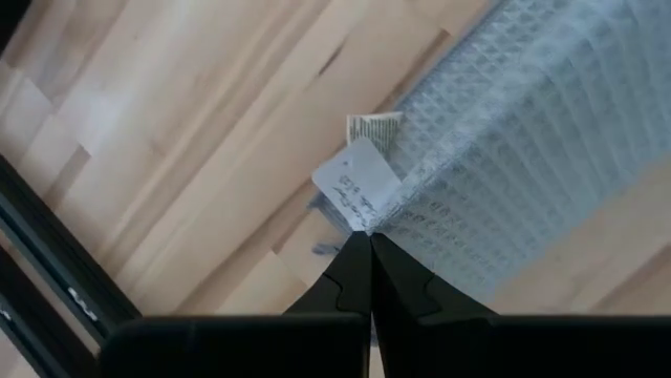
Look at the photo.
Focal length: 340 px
<question>For the log: distance between the surface at column 181, row 303 and the surface at column 63, row 59? No need to be exact. Reply in plain English.</question>
<answer>Roughly 189 mm in a straight line.</answer>
<question>Report the depth value at the surface at column 63, row 59. No need to be exact. Reply in plain English.</question>
<answer>The camera is 235 mm from the surface at column 63, row 59.</answer>
<question>What distance is the surface at column 117, row 202 from the camera at? No need to be exact. Reply in plain English.</question>
<answer>Estimated at 230 mm.</answer>
<question>Find the real distance, not the image one, between the surface at column 49, row 117 and the surface at column 65, row 154. No need to be exact. Reply in plain English.</question>
<answer>approx 30 mm</answer>
<question>Depth reading at the surface at column 177, row 273? No need to be exact. Reply in plain English.</question>
<answer>About 221 mm from the camera.</answer>
<question>Where along the depth axis is the surface at column 181, row 303, counting from the camera? No need to be exact. Reply in plain English.</question>
<answer>Its depth is about 222 mm.</answer>
